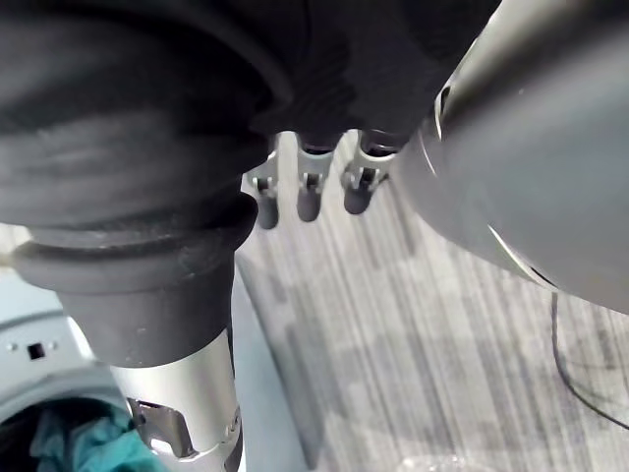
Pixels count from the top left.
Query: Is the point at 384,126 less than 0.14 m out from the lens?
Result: Yep.
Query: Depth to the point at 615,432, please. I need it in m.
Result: 0.474
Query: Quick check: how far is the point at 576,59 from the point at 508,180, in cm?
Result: 4.9
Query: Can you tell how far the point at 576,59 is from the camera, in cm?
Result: 10.1
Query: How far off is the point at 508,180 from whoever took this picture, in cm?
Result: 13.5
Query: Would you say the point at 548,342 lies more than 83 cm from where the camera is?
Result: Nope.
